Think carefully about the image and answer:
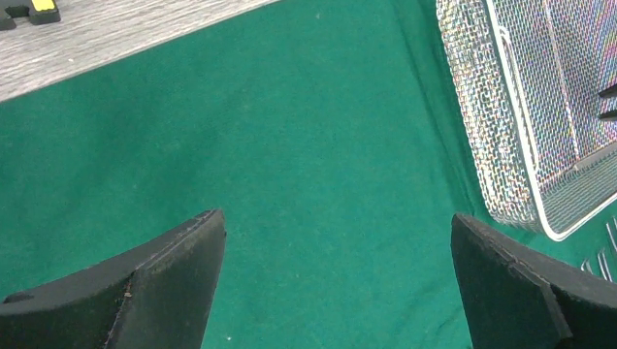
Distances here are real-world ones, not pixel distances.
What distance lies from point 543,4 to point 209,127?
0.386 metres

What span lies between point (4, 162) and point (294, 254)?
7.24 inches

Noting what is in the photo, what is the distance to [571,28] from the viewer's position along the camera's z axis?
454mm

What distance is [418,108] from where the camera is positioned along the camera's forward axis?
36.3cm

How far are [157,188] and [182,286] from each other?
17.2cm

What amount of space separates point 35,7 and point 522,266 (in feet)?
0.861

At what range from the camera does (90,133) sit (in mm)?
257

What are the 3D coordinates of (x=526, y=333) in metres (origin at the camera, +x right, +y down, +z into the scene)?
(0.046, 0.034, 0.085)

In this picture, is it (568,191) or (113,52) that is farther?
(568,191)

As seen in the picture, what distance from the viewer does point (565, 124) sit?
0.451 metres

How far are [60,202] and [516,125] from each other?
0.318 metres

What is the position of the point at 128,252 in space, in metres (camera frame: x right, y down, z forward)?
(-0.044, 0.019, 0.106)

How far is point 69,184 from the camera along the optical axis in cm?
25.3

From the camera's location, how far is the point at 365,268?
34.0 cm

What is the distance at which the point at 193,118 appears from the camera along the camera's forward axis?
0.283 m

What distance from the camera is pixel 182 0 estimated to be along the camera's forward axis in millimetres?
280

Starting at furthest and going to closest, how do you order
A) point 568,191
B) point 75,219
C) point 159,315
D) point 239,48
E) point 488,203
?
point 568,191 → point 488,203 → point 239,48 → point 75,219 → point 159,315

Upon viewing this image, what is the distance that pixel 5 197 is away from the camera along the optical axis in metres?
0.240

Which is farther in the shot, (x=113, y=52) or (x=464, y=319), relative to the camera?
(x=464, y=319)

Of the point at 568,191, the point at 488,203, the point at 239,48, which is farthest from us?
the point at 568,191

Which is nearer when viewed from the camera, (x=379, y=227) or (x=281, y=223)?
(x=281, y=223)

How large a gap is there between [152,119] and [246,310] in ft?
0.471

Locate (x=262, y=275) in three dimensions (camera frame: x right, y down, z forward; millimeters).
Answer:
(-32, 72, 303)
